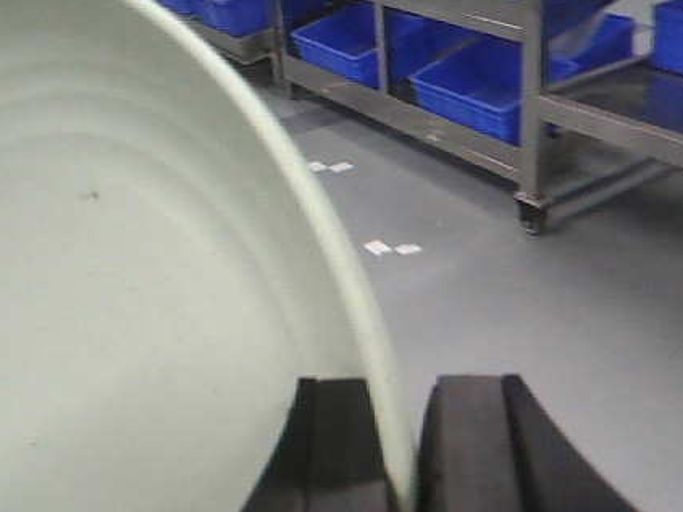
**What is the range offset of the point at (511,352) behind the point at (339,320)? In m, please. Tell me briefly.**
Just about 1.56 m.

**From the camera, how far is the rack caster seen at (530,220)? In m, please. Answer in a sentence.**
It's about 2.06 m away.

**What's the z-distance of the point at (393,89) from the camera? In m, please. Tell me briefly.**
Approximately 2.51 m.

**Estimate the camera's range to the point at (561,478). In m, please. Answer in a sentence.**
It's roughly 0.09 m from the lens.

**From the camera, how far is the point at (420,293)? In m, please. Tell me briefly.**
1.91 m from the camera.

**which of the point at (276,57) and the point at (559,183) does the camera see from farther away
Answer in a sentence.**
I think the point at (276,57).

